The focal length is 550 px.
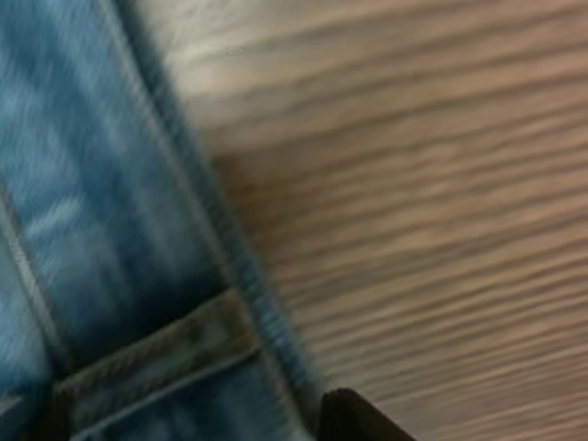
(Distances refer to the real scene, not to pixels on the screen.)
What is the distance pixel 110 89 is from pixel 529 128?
0.12 meters

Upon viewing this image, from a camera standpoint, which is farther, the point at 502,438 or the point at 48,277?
the point at 502,438

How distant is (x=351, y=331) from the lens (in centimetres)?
16.9

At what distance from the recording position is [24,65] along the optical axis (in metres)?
0.14

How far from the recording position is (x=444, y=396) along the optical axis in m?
0.18

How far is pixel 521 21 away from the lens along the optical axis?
160mm

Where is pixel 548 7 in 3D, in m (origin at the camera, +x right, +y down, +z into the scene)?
(0.067, -0.057, 0.161)

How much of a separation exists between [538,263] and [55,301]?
14.1cm

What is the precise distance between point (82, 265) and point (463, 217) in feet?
0.36

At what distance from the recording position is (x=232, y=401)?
0.539 feet

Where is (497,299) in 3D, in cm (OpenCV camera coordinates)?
(5.8, 2.3, 17.4)

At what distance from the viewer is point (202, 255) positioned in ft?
0.52

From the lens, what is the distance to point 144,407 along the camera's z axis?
6.26 inches

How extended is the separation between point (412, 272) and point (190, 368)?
7.1cm

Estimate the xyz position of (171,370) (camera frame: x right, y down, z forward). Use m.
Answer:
(-0.036, 0.044, 0.160)

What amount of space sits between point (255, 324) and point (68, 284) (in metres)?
0.06

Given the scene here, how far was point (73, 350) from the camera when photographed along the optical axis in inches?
6.12

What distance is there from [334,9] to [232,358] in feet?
0.34

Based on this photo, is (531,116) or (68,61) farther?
(531,116)

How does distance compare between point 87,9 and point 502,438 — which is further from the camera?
point 502,438

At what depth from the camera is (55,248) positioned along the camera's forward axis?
0.15 metres
